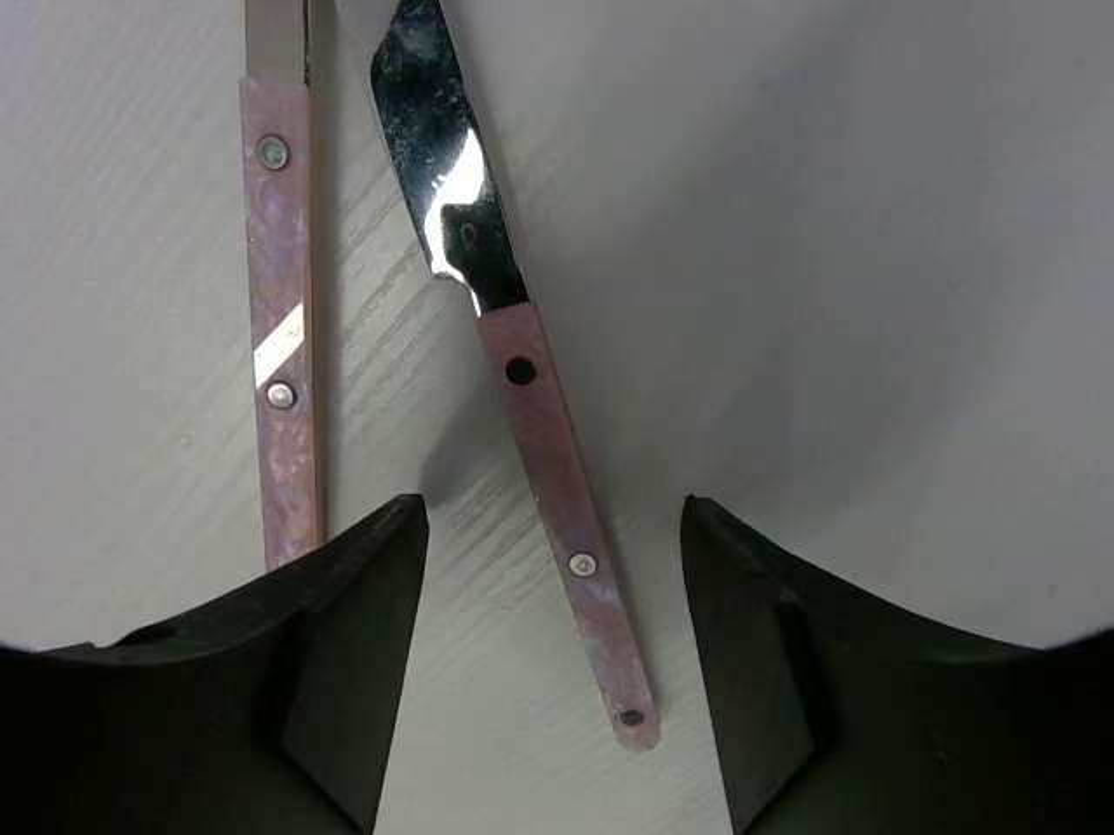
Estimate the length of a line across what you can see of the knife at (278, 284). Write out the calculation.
Actual size ≈ 1.2 cm
Edges: (249, 285), (310, 283)
Size in pixels = sqrt((310 - 249)^2 + (285 - 283)^2) = 61 px
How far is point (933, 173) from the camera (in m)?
0.12
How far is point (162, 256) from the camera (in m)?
0.14
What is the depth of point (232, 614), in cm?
8.2
